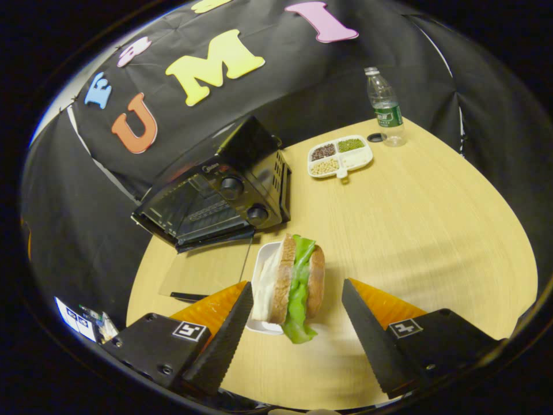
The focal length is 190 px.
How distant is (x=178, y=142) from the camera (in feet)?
2.283

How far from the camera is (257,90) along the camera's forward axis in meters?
0.530

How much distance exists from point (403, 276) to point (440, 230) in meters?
0.095

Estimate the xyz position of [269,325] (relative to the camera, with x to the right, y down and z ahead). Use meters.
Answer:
(-0.014, 0.189, 0.211)

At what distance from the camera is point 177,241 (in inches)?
17.57

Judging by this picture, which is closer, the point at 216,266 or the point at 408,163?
the point at 408,163

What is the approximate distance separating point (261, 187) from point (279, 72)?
20.53 inches

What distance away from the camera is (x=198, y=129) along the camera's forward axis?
654 millimetres

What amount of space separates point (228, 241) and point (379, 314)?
1.105 ft

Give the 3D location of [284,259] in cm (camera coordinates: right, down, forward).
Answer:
(0.6, 5.1, 15.6)

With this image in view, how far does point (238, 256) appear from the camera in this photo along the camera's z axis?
36.0 cm

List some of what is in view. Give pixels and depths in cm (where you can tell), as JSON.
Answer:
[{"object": "sandwich", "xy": [294, 285], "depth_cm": 14.6}, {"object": "bottle", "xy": [383, 107], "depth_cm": 27.8}, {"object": "small white dish", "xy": [269, 328], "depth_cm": 20.8}, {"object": "oven", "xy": [216, 196]}, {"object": "table", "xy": [417, 230], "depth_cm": 20.1}, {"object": "white divided tray", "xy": [340, 156], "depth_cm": 37.9}]

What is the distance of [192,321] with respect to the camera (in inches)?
3.03

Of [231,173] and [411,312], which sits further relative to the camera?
[231,173]

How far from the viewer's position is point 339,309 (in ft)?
0.624

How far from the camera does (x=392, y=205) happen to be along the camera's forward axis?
0.254 m

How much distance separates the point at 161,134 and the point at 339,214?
0.834m

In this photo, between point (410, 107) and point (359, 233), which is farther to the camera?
point (410, 107)
